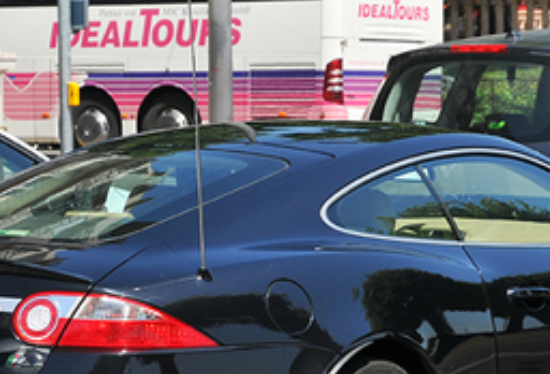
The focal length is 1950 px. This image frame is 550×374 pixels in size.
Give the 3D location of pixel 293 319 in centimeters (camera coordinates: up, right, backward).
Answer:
(-37, 5, -542)

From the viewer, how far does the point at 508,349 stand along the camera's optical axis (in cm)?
600

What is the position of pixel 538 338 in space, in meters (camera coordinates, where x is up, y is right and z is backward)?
(-0.47, 0.82, -6.11)

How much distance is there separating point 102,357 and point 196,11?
23.6 m

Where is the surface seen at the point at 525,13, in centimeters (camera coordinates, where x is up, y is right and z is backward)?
(334, 483, -3774)

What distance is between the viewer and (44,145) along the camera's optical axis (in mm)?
29520

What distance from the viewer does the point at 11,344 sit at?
5182mm

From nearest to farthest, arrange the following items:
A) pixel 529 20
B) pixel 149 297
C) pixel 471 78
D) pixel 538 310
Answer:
pixel 149 297 → pixel 538 310 → pixel 471 78 → pixel 529 20

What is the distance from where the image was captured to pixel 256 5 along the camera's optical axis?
28.0 meters

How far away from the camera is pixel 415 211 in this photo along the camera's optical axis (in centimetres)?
607

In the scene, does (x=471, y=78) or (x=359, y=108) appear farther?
(x=359, y=108)

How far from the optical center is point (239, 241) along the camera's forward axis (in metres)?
5.52

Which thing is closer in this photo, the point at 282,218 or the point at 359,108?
the point at 282,218

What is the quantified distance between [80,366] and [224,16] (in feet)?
38.6

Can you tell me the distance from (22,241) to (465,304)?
4.43ft

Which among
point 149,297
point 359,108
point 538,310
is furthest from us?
point 359,108

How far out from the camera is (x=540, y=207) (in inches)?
256

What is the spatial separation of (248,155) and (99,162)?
523 millimetres

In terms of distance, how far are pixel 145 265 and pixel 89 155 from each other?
117cm

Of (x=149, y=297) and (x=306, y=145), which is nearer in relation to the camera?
(x=149, y=297)

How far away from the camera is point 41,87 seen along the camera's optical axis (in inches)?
1161

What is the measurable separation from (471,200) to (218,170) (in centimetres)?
90

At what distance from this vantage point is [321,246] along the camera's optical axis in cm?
566
